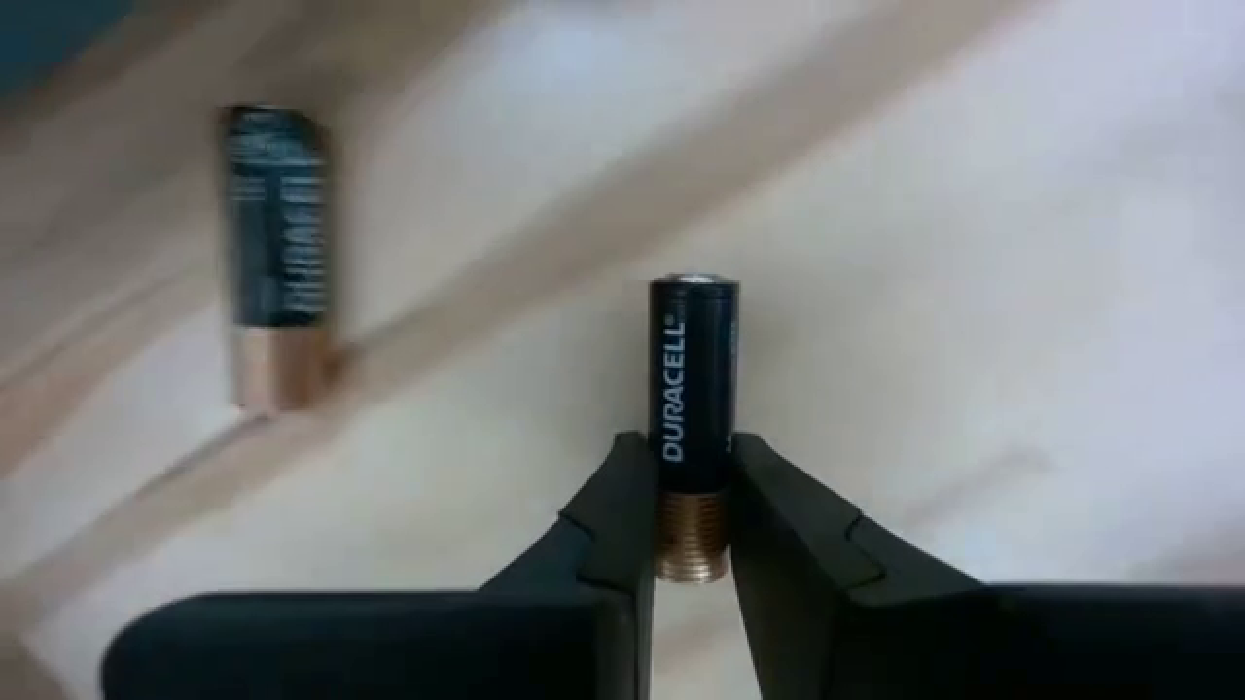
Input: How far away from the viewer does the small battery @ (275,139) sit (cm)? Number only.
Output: 10.1
